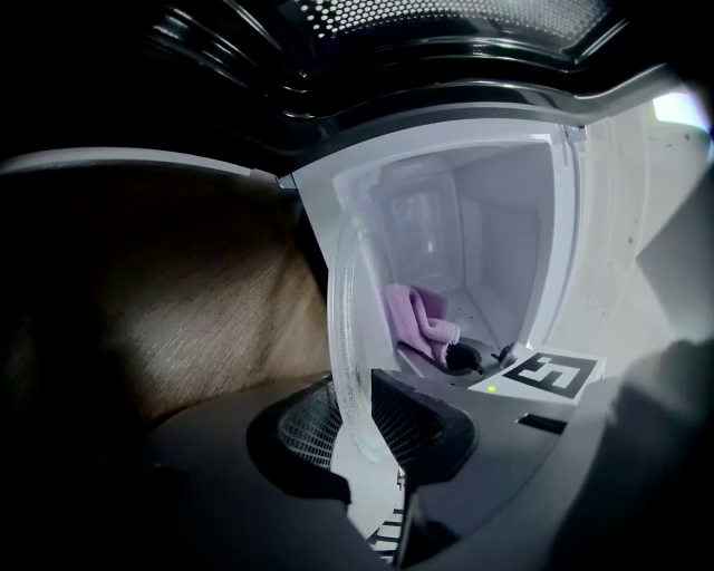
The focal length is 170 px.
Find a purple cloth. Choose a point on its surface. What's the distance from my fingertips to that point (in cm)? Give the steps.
Where the fingertips would meet: at (367, 366), depth ≈ 11.0 cm
Purple cloth: at (417, 312), depth ≈ 18.5 cm
Ahead = object depth - fingertip depth = 18.5 - 11.0 = 7.5 cm
Right of the fingertips ≈ 6.2 cm
Down from the fingertips ≈ -2.7 cm
Total distance = √(ahead² + right² + down²) = √(7.5² + 6.2² + (-2.7)²) = 10.1 cm
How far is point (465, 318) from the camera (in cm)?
30.5
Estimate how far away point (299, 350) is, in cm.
12.3
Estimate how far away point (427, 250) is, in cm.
37.5
